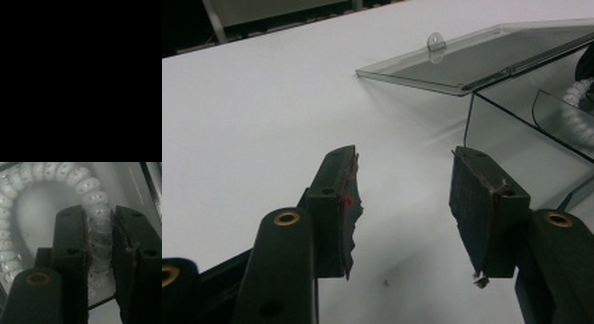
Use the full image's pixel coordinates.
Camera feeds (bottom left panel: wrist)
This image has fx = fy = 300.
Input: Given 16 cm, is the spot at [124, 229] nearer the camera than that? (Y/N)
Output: Y
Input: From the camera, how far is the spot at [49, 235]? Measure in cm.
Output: about 12.5 cm
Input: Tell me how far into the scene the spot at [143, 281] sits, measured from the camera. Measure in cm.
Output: about 7.5 cm
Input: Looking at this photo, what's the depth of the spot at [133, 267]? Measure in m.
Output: about 0.076 m
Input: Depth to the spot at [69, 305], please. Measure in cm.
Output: about 7.7 cm
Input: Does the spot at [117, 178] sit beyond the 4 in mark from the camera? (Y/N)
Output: Y
